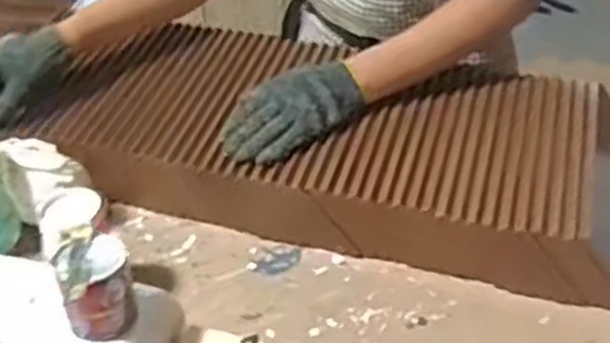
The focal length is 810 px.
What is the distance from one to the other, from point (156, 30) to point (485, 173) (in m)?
0.484

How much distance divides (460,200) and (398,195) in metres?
0.065

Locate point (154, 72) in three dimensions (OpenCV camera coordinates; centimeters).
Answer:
(-20.2, -13.3, 107.3)

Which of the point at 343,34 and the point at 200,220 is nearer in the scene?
the point at 200,220

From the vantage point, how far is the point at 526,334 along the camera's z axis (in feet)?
2.801

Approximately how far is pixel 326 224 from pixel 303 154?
0.085 meters

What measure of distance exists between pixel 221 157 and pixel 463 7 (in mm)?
347

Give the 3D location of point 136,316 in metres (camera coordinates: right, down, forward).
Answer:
(-0.155, 0.133, 0.737)

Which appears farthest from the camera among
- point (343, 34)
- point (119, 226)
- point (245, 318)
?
point (343, 34)

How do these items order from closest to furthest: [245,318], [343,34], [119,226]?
[245,318] → [119,226] → [343,34]

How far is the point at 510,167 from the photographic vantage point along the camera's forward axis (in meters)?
0.926

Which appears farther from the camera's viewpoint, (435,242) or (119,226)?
(119,226)

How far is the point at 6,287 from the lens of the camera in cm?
75.9

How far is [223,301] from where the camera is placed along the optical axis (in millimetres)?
876

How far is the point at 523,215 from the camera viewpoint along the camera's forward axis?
861 mm

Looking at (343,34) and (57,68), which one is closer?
(57,68)

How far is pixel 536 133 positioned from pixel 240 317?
407mm

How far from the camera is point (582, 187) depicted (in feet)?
2.924

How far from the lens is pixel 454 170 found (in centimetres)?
92.0

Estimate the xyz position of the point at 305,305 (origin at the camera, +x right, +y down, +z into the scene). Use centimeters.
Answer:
(0.0, 14.5, 88.0)

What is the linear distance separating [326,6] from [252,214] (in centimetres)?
34.7

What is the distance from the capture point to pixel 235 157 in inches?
36.52

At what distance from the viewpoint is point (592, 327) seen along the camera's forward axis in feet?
2.820
